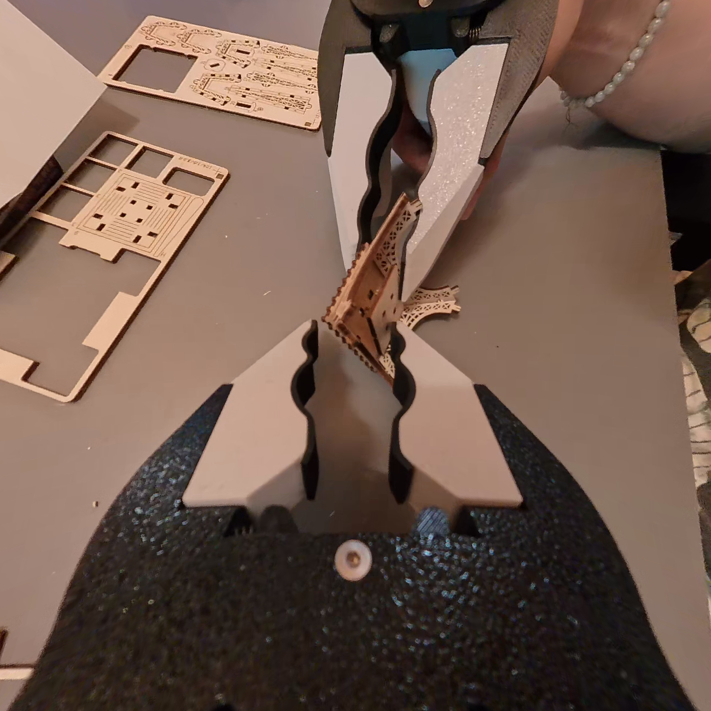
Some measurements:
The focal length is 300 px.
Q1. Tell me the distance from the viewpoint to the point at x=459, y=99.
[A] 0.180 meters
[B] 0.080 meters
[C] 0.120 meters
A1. [C]

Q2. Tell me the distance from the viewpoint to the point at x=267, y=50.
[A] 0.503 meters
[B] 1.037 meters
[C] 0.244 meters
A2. [C]

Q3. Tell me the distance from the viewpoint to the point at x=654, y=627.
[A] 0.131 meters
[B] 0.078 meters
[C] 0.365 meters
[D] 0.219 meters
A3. [A]

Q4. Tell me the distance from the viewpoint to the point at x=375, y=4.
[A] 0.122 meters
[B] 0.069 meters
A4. [A]

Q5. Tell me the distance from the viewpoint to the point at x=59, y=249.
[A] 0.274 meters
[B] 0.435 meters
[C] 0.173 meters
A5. [C]

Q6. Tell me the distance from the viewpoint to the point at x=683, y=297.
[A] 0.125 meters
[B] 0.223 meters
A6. [B]

